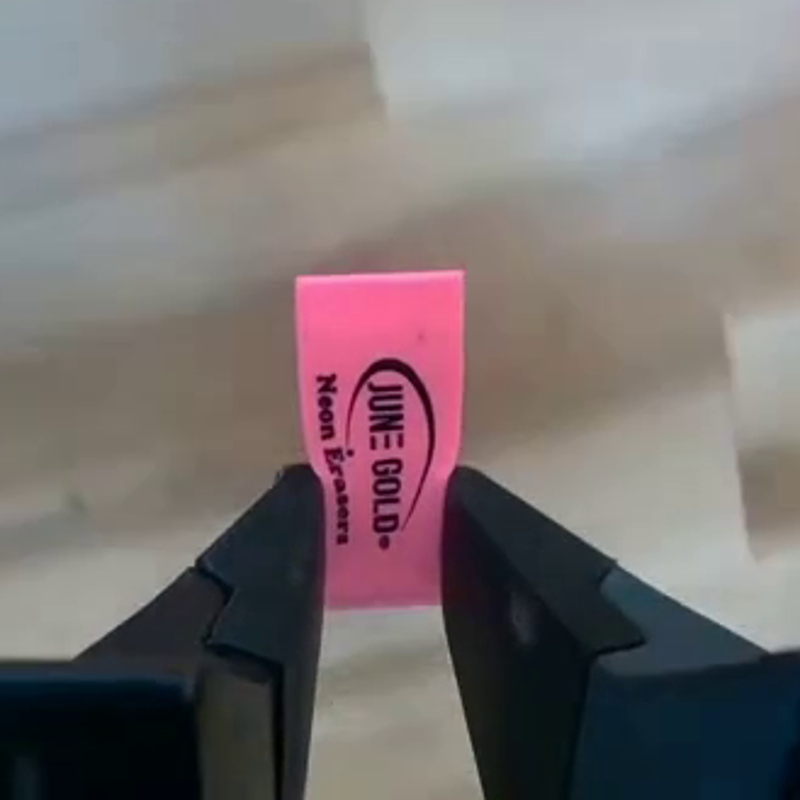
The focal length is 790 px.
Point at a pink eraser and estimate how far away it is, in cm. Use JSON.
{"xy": [378, 322], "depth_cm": 9.5}
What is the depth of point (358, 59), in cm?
11.5
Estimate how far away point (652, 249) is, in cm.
12.5
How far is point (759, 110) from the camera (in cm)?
12.1
